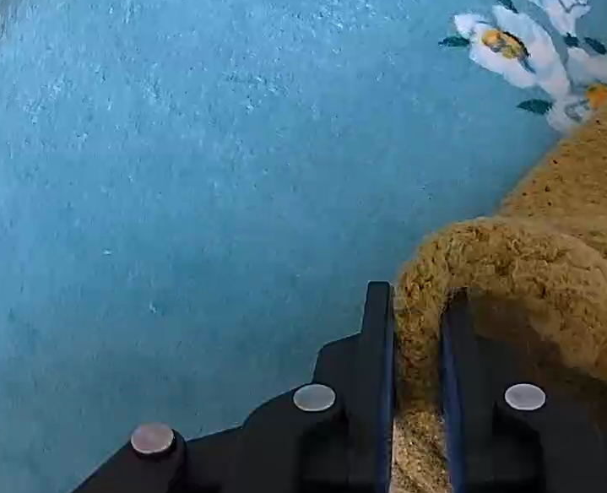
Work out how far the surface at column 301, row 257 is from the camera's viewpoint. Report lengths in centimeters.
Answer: Roughly 21.8cm.
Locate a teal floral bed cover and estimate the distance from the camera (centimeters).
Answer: column 208, row 56, 23.2cm
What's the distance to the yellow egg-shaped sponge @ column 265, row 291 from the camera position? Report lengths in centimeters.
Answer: I can't see the yellow egg-shaped sponge here.
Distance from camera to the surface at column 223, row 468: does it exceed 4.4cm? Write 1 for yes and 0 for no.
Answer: 1
